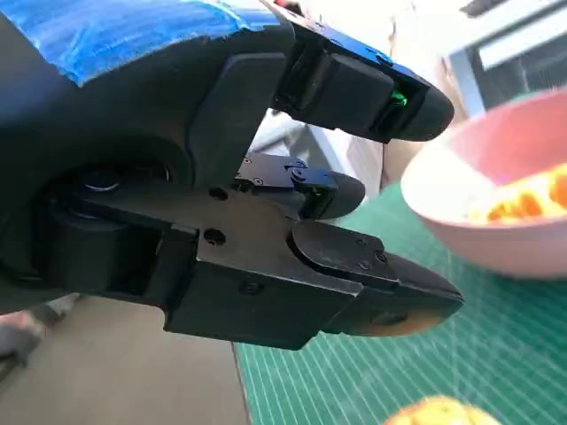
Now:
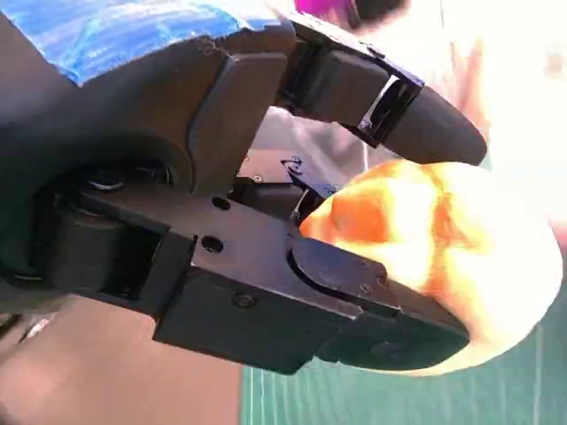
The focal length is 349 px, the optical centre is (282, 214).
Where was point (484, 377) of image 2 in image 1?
[422, 347]
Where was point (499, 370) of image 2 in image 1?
[431, 340]
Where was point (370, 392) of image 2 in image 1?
[348, 376]
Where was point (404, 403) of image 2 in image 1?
[373, 377]
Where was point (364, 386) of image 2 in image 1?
[343, 373]
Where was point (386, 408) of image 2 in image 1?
[361, 384]
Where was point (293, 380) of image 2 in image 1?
[287, 383]
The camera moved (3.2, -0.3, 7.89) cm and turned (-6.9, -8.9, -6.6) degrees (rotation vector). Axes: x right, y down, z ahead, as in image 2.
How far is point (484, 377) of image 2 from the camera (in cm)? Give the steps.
Same point in image 1: (422, 347)
Lens distortion: small
With the camera's turn undone = (422, 347) rotated by (6.9, 8.9, 6.6) degrees = (467, 327)
Disparity in y = 327 - 377 = -50 px
Pixels from centre = 327 - 214 = 113 px
Depth = (focal length · move down - pixels from centre · move ahead) / disparity = (349 · (-0.3) - 113 · 7.89) / (-50) = (-104.7 - 891.57) / (-50) = -996.27 / (-50) = 19.9 cm
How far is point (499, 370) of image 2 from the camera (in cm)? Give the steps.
Same point in image 1: (431, 340)
Lens distortion: small
With the camera's turn undone = (431, 340) rotated by (6.9, 8.9, 6.6) degrees = (478, 322)
Disparity in y = 322 - 370 = -48 px
Pixels from centre = 322 - 214 = 108 px
Depth = (focal length · move down - pixels from centre · move ahead) / disparity = (349 · (-0.3) - 108 · 7.89) / (-48) = (-104.7 - 852.12) / (-48) = -956.82 / (-48) = 19.9 cm
